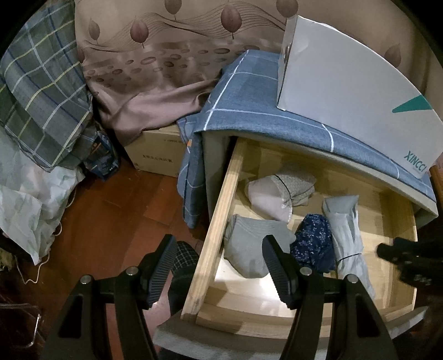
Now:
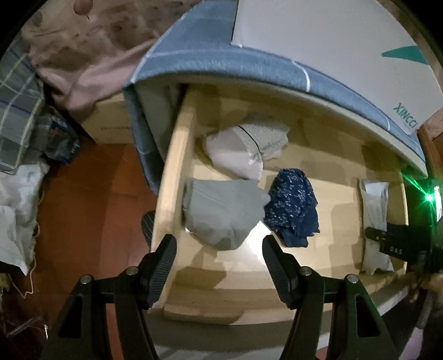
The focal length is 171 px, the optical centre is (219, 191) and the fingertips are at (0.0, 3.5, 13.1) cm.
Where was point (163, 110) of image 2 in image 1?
[219, 155]
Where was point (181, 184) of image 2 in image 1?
[225, 218]
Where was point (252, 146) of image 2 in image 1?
[285, 192]
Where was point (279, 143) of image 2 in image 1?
[307, 192]
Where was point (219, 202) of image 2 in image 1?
[254, 236]
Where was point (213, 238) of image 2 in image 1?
[246, 265]
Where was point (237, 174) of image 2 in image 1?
[271, 215]
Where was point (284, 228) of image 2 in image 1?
[305, 263]
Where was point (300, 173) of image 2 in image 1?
[323, 218]
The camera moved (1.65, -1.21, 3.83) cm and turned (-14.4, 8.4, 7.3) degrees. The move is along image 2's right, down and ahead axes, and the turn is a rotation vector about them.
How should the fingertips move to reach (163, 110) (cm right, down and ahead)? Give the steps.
Same point in image 1: (219, 155)
Lens distortion: too large to triangulate
Estimated depth ≈ 14.8 cm
Right of the camera ≈ -5.4 cm
Down from the camera ≈ -7.9 cm
Offset = (right, down, depth) - fingertips = (-5.4, -7.9, 14.8) - (0.0, 3.5, 13.1) = (-5.4, -11.4, 1.7) cm
Between the fingers? no
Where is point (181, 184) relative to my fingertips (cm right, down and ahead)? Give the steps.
Same point in image 1: (225, 218)
Lens distortion: too large to triangulate
Estimated depth ≈ 15.2 cm
Right of the camera = (x - centre x) × depth / focal length = (181 - 219) × 15.2 / 171 = -3.4 cm
Down from the camera = (y - centre y) × depth / focal length = (184 - 191) × 15.2 / 171 = -0.6 cm
Offset = (right, down, depth) - fingertips = (-3.4, -0.6, 15.2) - (0.0, 3.5, 13.1) = (-3.4, -4.1, 2.1) cm
Between the fingers? no
